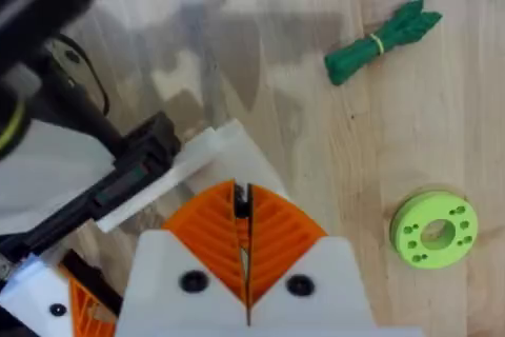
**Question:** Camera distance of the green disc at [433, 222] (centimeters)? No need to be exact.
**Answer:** 42

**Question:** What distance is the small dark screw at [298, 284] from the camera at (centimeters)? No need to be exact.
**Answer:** 14

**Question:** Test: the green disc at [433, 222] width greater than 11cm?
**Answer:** nope

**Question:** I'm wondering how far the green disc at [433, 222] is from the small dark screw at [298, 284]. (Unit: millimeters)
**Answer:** 343

